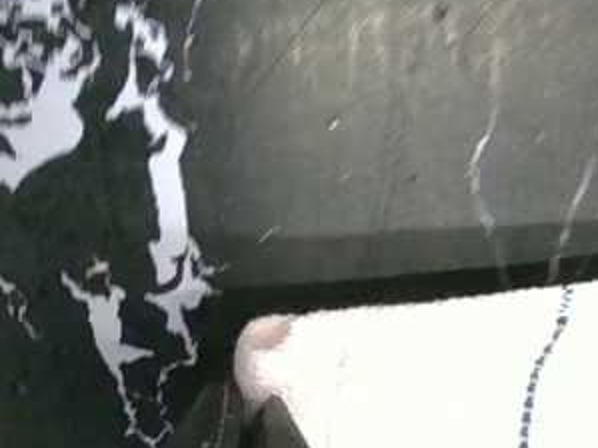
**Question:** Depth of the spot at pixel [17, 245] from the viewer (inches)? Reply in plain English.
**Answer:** The distance between the lens and the spot at pixel [17, 245] is 6 inches.

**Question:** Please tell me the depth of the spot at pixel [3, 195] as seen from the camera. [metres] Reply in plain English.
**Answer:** The distance between the lens and the spot at pixel [3, 195] is 0.16 metres.

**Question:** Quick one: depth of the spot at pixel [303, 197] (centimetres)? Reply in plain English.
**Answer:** Seen from the camera, the spot at pixel [303, 197] lies at a depth of 16 centimetres.

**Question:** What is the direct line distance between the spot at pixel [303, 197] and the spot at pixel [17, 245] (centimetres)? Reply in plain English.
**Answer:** The spot at pixel [303, 197] and the spot at pixel [17, 245] sit about 5 centimetres from each other.

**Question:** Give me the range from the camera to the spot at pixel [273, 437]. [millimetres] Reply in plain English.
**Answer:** The spot at pixel [273, 437] appears at a camera distance of 113 millimetres.

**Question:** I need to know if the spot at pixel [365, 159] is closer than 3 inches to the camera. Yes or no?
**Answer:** No

